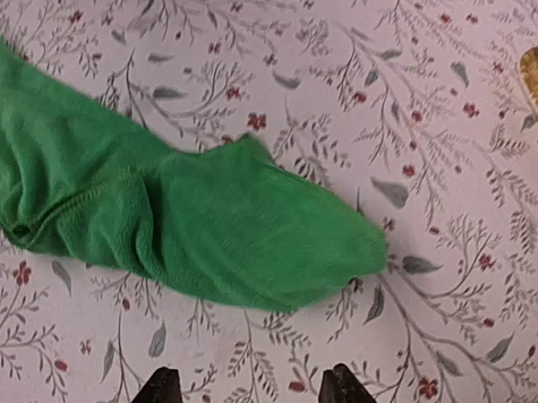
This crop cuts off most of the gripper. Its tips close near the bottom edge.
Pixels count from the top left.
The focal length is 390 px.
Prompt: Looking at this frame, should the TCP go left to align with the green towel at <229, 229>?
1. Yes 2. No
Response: 1

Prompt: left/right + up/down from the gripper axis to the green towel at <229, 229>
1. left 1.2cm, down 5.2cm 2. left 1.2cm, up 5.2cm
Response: 1

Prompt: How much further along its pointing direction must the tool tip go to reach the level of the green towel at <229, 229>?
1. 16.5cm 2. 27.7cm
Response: 1

